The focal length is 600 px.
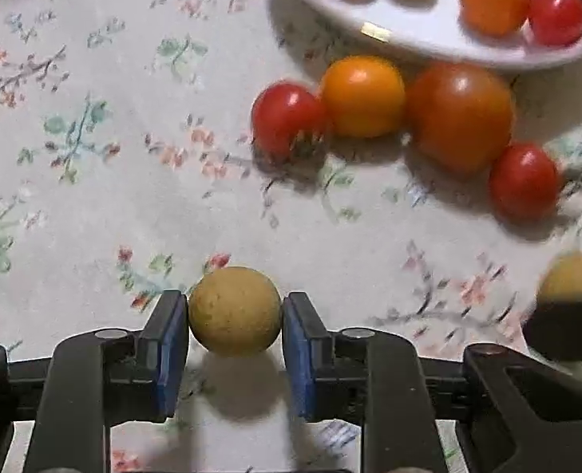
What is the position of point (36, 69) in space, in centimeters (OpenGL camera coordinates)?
(-11.7, 7.6, -25.0)

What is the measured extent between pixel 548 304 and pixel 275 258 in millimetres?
96

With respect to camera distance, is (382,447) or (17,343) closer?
(382,447)

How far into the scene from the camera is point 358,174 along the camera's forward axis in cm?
22.9

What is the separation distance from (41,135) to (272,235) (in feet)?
0.35

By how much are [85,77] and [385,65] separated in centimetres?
13.0

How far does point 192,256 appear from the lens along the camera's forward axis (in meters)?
0.20

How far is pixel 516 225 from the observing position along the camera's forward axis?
0.22 m

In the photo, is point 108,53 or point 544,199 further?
point 108,53

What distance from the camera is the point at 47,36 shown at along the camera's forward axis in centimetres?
26.2

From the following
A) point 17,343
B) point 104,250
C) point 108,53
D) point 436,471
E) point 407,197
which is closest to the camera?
point 436,471

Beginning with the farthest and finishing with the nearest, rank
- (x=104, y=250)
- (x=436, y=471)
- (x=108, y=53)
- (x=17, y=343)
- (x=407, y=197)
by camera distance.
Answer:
(x=108, y=53) > (x=407, y=197) > (x=104, y=250) > (x=17, y=343) > (x=436, y=471)

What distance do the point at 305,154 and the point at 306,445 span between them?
0.11 m

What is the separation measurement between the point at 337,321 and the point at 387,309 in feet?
0.06

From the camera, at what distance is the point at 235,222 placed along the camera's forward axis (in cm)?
21.3

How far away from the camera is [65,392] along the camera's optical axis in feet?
0.28

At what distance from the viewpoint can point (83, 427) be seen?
3.01 inches

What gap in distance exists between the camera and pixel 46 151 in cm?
22.5

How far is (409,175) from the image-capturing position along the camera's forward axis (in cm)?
22.9

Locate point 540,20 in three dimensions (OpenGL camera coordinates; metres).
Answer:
(0.116, 0.096, -0.244)

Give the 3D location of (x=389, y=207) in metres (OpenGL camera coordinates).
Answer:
(0.037, 0.010, -0.221)

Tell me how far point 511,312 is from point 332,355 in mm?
106

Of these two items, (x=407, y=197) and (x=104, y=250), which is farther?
(x=407, y=197)
